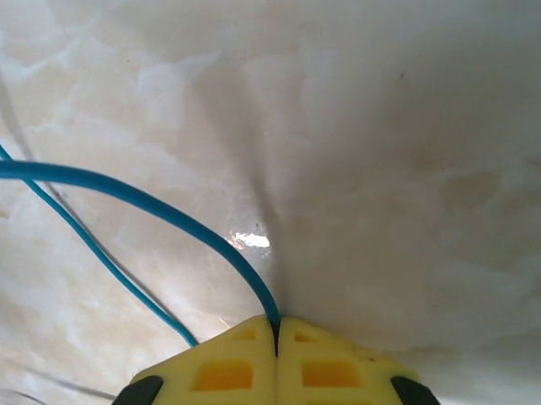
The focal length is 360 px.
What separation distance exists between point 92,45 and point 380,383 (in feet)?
0.295

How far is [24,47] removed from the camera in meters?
0.087

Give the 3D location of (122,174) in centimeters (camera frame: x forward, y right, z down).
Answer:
(9.2, -3.7, -0.7)

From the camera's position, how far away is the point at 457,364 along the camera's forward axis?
0.255ft

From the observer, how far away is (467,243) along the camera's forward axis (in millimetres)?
67

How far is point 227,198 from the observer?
83mm

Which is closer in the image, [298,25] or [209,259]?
[298,25]

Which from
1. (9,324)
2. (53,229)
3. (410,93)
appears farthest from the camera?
(9,324)

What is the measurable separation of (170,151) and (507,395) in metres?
0.091

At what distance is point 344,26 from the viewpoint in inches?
2.38

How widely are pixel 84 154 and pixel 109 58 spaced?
2.7cm

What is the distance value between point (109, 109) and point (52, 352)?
0.109 meters

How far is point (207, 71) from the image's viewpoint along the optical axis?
72mm

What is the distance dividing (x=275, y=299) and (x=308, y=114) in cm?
4.6

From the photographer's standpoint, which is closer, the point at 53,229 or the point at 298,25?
the point at 298,25

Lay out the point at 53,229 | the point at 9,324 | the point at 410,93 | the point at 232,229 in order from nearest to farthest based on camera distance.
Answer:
the point at 410,93
the point at 232,229
the point at 53,229
the point at 9,324

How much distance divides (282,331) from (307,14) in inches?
2.54

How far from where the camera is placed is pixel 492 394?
77 millimetres

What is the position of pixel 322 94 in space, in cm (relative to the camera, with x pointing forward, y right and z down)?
(6.6, 0.9, -2.0)

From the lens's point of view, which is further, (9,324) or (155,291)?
(9,324)

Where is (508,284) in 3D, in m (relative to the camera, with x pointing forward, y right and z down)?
(0.067, 0.045, 0.016)

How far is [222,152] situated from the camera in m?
0.079

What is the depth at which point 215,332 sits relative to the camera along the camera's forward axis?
4.04 inches
